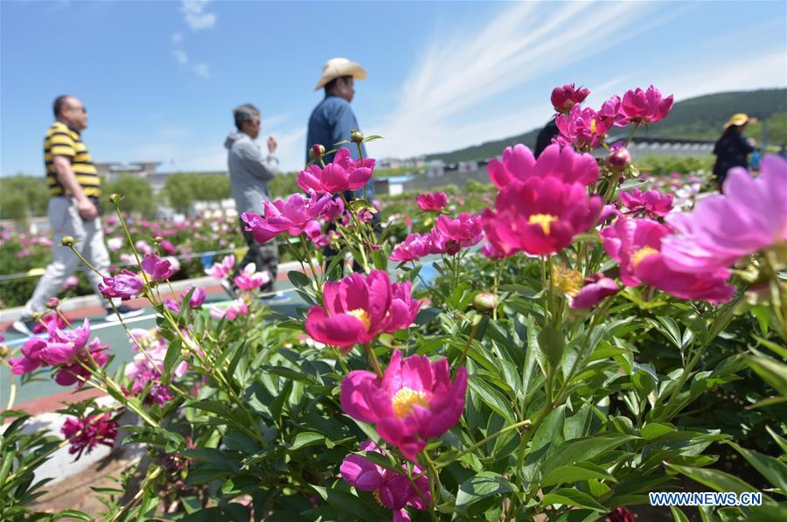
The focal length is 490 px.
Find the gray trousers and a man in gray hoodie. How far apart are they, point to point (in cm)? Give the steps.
Gray trousers: pixel (67, 257), depth ≈ 379.1 cm
Man in gray hoodie: pixel (252, 185), depth ≈ 397.0 cm
Offset across the image ≈ 148.6 cm
Depth offset = 397.0 − 379.1 = 17.9 cm
Total distance = √(offset across the image² + depth offset²) = √(148.6² + 17.9²) = 149.7 cm
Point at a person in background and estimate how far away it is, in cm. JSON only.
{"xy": [71, 213], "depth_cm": 367.4}
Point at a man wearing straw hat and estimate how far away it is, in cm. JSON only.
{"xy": [336, 110], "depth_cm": 327.4}
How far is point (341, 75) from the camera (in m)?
3.46
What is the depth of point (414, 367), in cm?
113.2
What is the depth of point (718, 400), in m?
1.82
